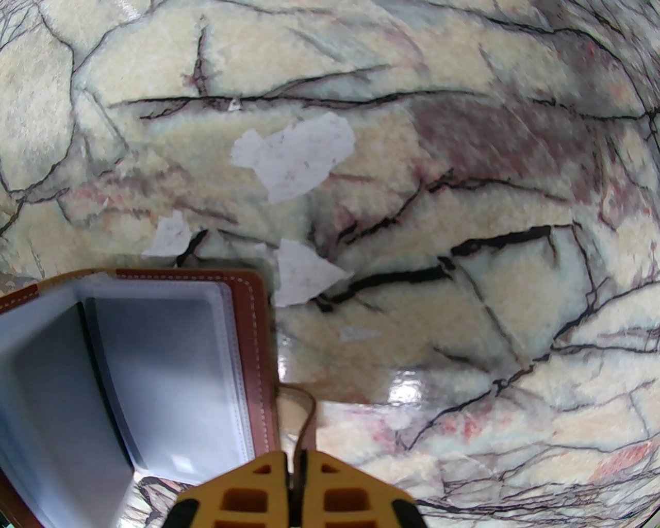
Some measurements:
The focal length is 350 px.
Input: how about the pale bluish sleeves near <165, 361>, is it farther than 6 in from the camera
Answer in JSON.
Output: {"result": false}
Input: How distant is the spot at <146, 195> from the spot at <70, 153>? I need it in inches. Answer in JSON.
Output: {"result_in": 1.8}
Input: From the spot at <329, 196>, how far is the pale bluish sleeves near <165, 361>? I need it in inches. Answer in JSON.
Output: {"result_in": 3.1}
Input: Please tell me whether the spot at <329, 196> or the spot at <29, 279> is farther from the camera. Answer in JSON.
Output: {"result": "spot at <29, 279>"}
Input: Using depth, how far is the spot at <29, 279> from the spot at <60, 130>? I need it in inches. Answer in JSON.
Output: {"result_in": 3.0}
